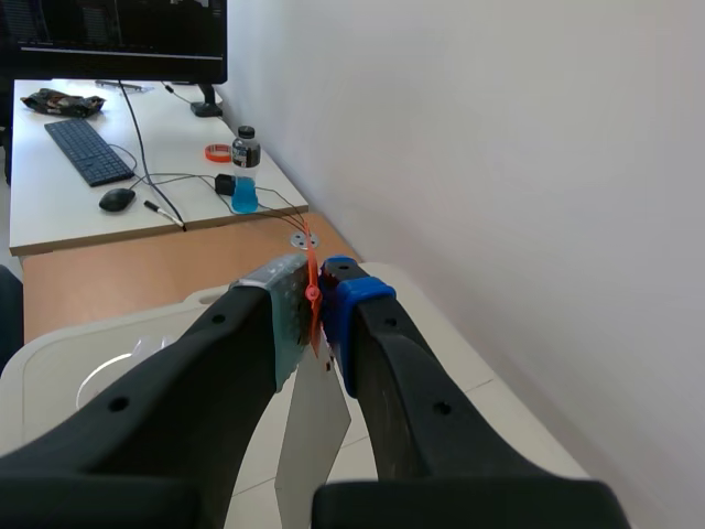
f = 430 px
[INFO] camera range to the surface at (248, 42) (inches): 56.0
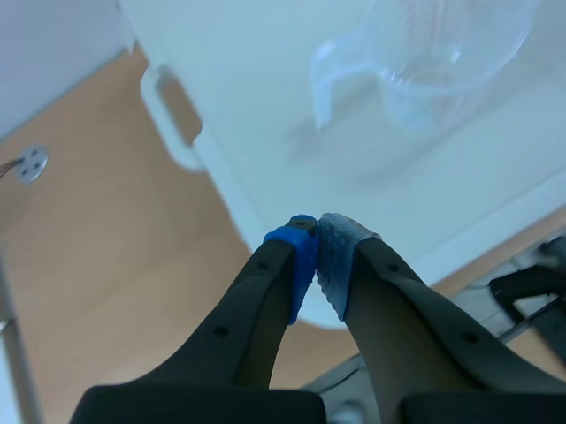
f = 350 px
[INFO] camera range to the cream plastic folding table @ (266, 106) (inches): 13.1
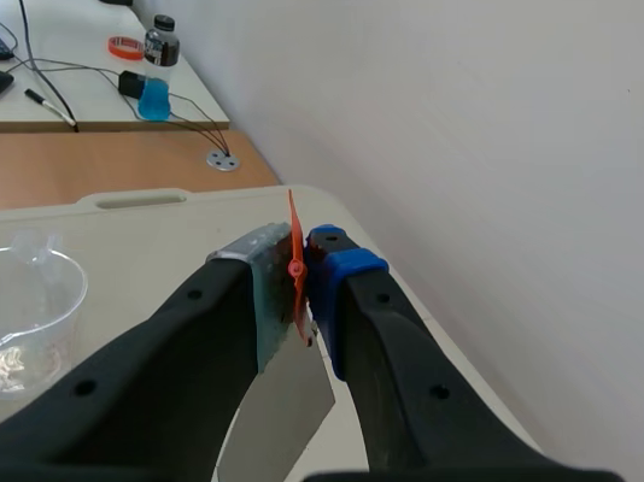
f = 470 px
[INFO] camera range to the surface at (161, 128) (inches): 42.0
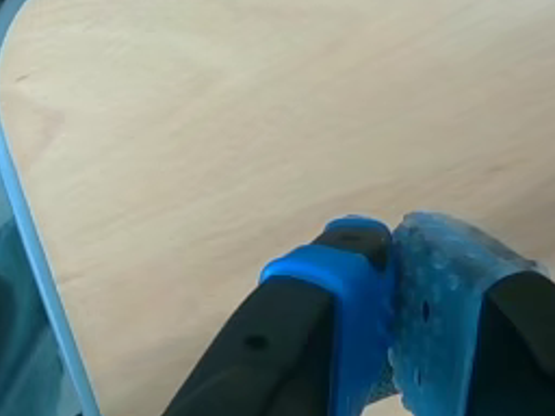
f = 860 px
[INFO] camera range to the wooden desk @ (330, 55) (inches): 11.9
